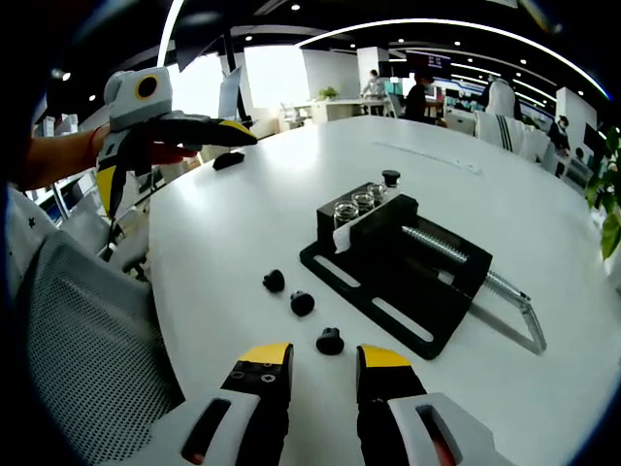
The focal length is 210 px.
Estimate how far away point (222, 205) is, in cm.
32.2
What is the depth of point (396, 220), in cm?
16.7
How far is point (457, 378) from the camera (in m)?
0.100
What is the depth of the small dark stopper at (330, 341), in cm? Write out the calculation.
Real span ≈ 1.7 cm
Endpoints: (316, 341), (343, 341)
Span in the image = 343 - 316 = 27 px
Depth = focal length × real span / span in the image = 210 × 1.7 / 27 = 13.2 cm
